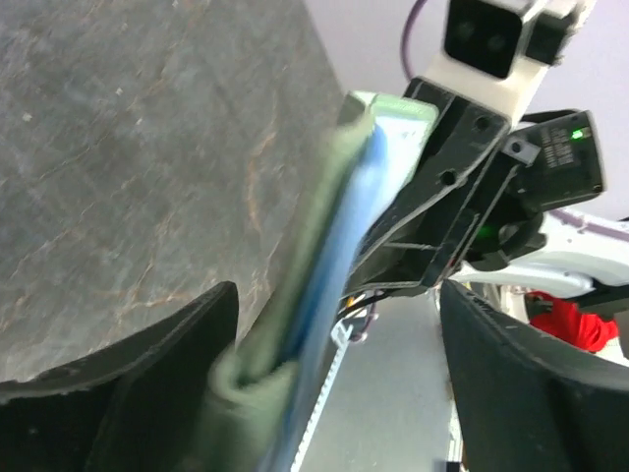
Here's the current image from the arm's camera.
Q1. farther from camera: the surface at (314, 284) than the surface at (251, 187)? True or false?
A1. False

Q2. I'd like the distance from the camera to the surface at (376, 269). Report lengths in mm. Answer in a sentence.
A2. Its depth is about 213 millimetres.

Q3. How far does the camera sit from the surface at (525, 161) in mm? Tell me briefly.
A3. Somewhere near 216 millimetres.

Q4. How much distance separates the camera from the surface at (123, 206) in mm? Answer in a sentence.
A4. I'd say 304 millimetres.

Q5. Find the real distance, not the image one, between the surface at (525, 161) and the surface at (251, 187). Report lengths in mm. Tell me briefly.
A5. About 272 millimetres.

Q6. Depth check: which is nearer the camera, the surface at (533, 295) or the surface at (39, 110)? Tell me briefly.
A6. The surface at (39, 110).

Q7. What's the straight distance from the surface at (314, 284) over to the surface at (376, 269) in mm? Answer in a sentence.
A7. It comes to 115 millimetres.

